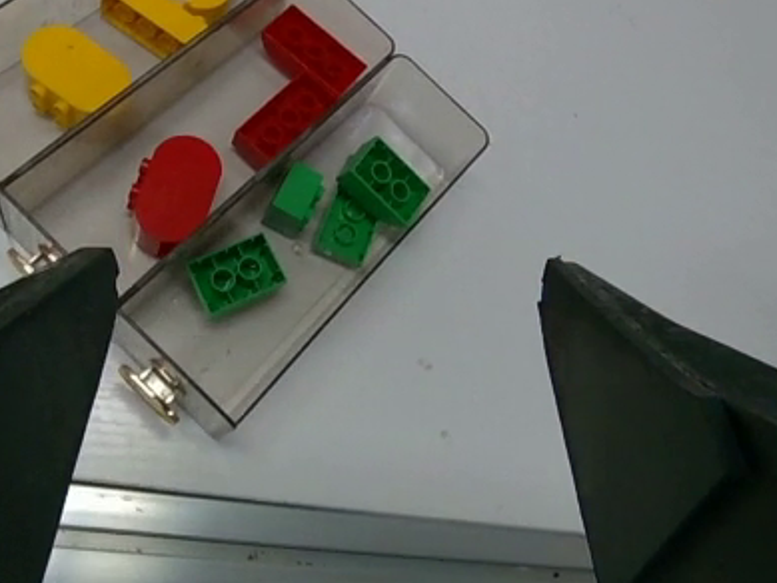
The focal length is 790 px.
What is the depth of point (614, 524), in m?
0.11
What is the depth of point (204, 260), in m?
0.42
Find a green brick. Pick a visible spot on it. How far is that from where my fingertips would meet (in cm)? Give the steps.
Where the fingertips would meet: at (323, 270), depth ≈ 14.9 cm
Green brick: at (242, 274), depth ≈ 43.8 cm
Forward = object depth - fingertip depth = 43.8 - 14.9 = 28.9 cm
Right of the fingertips ≈ -5.7 cm
Down from the fingertips ≈ 3.4 cm
Total distance = sqrt(forward^2 + right^2 + down^2) = sqrt(28.9^2 + (-5.7)^2 + 3.4^2) = 29.7 cm
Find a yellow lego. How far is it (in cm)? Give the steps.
Position in the image: (72, 74)
Edge pixels: (33, 105), (94, 45)
Size in pixels = sqrt((94 - 33)^2 + (105 - 45)^2) = 86 px
True size ≈ 4.7 cm
Distance from the camera = focal length * true size / size in pixels = 790 * 4.7 / 86 = 43.2 cm
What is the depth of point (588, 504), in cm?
11.8
